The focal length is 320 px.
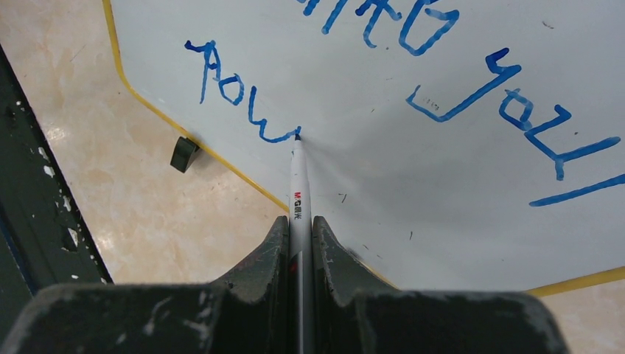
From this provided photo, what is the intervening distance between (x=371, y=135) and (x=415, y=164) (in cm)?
2.5

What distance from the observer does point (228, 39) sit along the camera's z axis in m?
0.160

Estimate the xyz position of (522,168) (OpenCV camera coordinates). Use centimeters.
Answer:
(8.5, -0.4, 12.7)

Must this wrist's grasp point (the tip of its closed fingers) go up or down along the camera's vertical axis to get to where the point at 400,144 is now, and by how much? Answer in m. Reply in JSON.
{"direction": "up", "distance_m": 0.037}

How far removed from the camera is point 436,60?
0.384 ft

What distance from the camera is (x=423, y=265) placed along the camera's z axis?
202 millimetres

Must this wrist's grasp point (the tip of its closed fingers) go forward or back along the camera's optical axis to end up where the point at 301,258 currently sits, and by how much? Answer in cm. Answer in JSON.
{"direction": "back", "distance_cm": 4.4}

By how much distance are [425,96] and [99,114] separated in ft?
0.891

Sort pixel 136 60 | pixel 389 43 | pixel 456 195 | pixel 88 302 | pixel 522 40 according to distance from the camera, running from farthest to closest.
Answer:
pixel 136 60 > pixel 456 195 > pixel 389 43 > pixel 522 40 > pixel 88 302

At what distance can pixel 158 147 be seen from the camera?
0.270m

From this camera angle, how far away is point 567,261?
0.475 feet

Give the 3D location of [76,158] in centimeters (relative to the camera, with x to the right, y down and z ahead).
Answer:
(-20.7, -1.8, 27.5)

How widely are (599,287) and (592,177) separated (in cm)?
20.9

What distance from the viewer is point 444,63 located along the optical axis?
0.117 meters

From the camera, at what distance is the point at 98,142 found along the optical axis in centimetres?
27.3

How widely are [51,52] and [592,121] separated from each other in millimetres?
369

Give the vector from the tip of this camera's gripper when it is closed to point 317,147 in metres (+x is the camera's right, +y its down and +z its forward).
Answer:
(0.006, -0.038, 0.031)

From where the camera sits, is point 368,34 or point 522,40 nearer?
point 522,40

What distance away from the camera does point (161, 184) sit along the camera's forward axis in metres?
0.272

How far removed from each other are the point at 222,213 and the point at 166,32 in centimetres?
14.5

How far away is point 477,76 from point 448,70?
10mm

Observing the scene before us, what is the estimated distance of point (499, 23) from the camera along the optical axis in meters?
0.100

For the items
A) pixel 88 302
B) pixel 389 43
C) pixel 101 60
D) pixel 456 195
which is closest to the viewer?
pixel 88 302

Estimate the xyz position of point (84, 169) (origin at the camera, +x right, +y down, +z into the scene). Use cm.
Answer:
(-20.0, -0.8, 27.5)

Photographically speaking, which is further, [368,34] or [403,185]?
[403,185]

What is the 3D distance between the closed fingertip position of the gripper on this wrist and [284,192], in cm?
8.1
